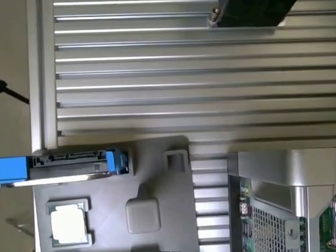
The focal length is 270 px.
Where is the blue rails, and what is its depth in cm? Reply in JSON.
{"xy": [11, 170], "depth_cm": 21.5}
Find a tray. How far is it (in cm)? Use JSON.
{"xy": [147, 173], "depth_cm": 37.1}
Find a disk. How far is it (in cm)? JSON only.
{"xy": [65, 167], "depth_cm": 22.0}
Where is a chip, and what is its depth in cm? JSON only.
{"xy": [69, 223], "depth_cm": 35.5}
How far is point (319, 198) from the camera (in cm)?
20.9
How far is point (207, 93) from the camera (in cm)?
37.7
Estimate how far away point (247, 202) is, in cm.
33.4
